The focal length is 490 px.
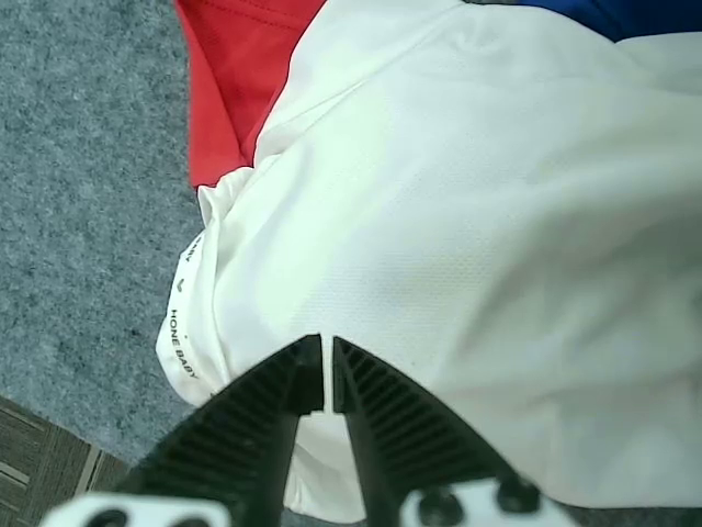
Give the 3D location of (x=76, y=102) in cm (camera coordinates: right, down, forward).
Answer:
(-13.8, -8.2, 25.2)

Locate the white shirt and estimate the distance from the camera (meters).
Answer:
(495, 221), 0.144 meters

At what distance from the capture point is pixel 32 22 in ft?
0.812

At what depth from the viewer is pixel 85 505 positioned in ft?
0.237

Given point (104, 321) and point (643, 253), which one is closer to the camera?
point (643, 253)

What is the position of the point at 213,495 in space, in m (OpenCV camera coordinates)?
(-0.021, 0.036, 0.078)

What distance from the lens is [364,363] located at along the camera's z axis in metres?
0.116

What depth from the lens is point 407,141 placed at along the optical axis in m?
0.159

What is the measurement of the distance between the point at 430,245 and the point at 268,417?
0.073m

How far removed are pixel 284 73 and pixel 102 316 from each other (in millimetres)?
163

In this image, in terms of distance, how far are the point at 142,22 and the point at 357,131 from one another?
14.4 cm

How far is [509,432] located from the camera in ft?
0.522

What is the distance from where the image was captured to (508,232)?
0.143 meters

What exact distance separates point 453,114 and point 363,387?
3.74 inches

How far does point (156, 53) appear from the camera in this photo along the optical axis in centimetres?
24.1

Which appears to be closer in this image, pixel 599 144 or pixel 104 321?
pixel 599 144

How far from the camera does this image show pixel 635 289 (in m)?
0.160

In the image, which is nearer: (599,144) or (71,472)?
(599,144)
